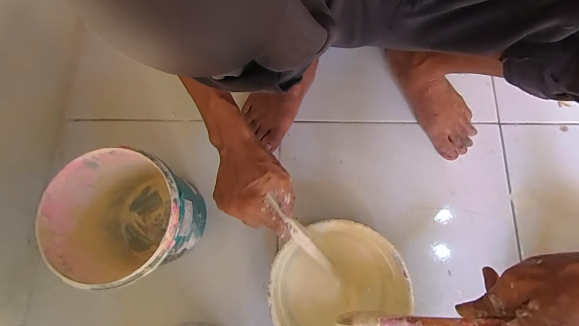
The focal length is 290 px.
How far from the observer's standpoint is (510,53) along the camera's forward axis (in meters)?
0.302

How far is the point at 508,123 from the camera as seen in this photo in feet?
1.728

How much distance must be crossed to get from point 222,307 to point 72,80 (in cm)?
51.5

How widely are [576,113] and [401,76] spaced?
0.323 meters

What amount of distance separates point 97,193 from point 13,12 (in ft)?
0.947

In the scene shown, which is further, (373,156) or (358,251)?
(373,156)

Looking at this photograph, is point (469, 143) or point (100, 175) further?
point (469, 143)

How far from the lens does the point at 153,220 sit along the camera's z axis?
0.488 meters

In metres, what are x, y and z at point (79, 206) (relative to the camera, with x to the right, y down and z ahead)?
(-0.288, 0.059, 0.397)

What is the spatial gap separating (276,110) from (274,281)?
277 millimetres

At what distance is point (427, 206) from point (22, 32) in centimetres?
71.0

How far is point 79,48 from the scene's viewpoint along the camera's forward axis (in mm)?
548

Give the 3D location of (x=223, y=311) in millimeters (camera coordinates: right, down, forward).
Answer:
(-130, 291, 567)

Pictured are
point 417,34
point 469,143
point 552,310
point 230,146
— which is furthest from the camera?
point 469,143

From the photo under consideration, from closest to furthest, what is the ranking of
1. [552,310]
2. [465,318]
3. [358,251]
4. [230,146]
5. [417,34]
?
[552,310]
[465,318]
[230,146]
[417,34]
[358,251]

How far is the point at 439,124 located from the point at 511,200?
0.178 metres

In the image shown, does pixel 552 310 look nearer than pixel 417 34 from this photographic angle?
Yes

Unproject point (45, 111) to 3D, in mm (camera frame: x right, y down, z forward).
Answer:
(-434, -91, 515)

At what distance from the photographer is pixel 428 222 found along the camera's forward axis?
498 mm

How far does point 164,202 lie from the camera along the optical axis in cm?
49.9

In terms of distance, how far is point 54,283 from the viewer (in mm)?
487

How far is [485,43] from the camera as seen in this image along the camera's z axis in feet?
1.023

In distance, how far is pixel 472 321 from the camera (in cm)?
25.7
